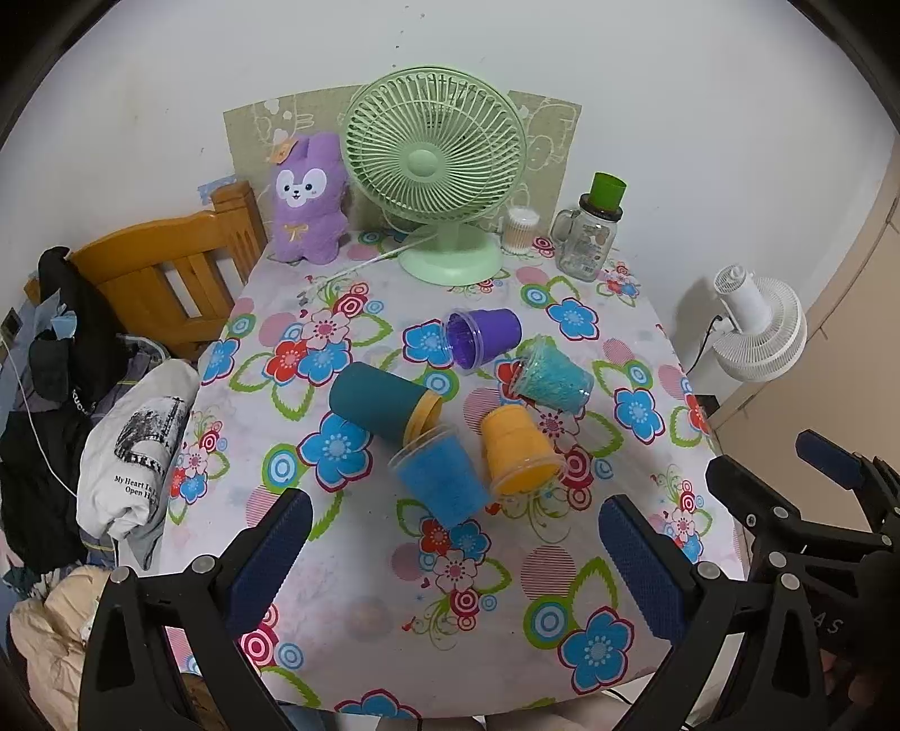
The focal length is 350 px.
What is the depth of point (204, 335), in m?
0.70
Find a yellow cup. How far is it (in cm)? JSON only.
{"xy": [518, 450], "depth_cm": 30.0}
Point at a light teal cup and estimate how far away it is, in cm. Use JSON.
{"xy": [554, 374], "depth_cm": 36.0}
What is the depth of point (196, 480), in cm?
31.5
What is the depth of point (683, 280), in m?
0.71
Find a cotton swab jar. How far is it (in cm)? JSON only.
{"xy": [521, 228], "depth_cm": 53.1}
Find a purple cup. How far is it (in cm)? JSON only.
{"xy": [485, 336], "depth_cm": 37.8}
